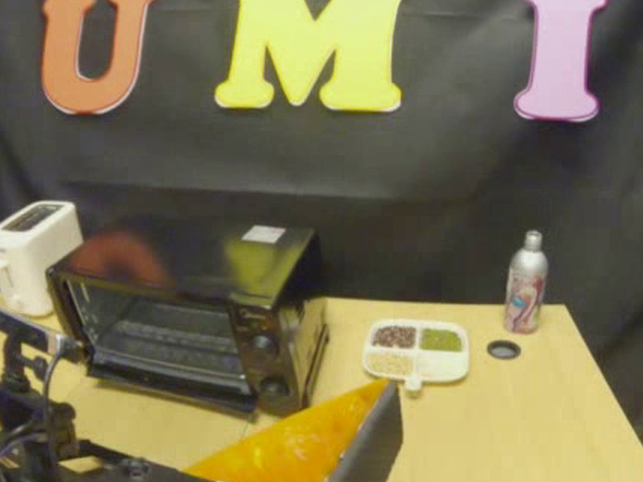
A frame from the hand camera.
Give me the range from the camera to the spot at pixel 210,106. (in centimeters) 88 cm.
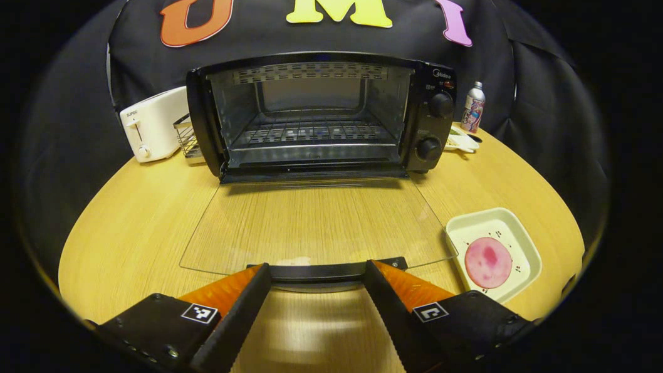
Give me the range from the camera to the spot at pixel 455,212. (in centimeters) 23 cm.
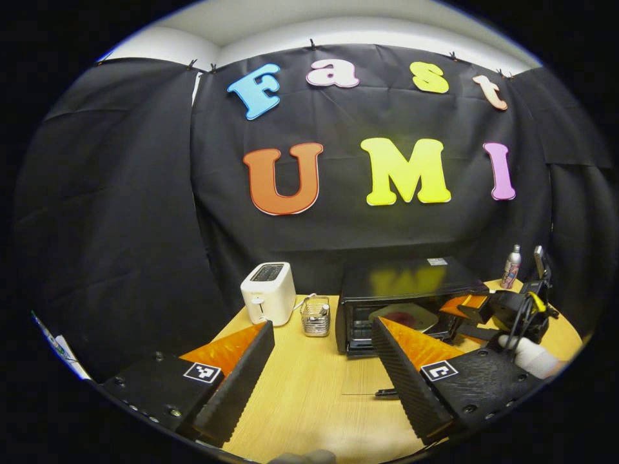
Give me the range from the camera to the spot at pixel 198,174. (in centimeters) 70 cm.
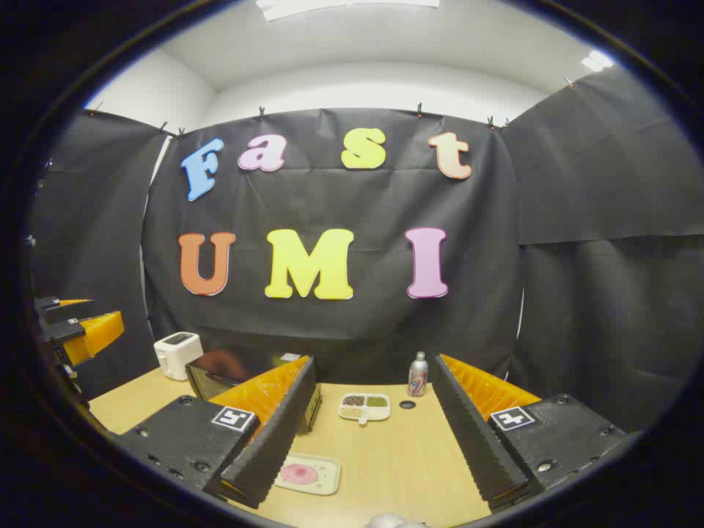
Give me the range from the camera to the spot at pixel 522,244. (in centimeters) 81 cm.
